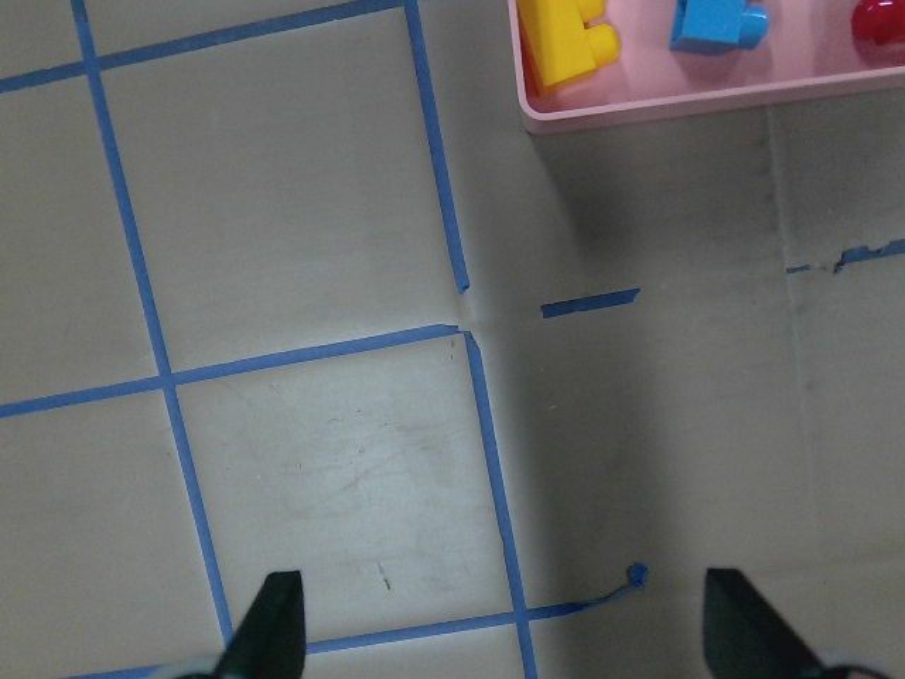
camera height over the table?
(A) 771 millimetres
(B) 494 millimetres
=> B
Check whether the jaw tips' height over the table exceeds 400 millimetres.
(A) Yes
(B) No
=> B
